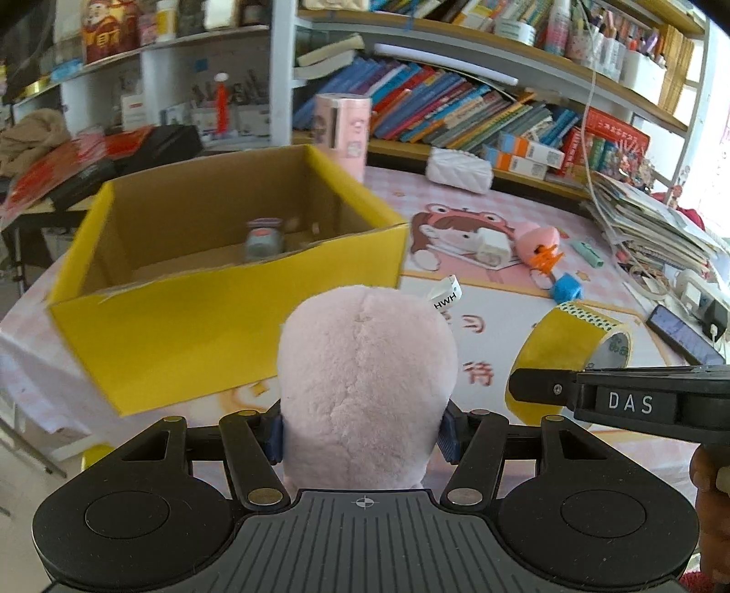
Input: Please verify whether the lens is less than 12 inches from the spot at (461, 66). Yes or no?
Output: no
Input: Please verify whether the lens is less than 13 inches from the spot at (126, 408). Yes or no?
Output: yes
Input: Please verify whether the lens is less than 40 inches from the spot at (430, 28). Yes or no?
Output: yes
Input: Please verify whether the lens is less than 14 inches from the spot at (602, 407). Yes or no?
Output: yes
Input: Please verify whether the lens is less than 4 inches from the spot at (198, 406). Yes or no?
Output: no
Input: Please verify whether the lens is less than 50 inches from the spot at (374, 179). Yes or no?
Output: yes
